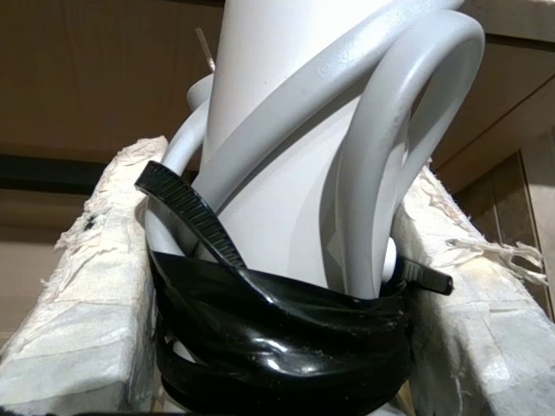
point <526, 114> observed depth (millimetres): 536
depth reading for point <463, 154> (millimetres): 622
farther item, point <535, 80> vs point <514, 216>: point <514, 216>
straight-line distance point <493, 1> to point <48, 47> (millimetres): 332
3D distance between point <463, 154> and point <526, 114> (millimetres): 96
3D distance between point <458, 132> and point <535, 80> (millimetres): 91
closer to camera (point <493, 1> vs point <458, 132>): point <493, 1>
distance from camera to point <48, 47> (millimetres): 415
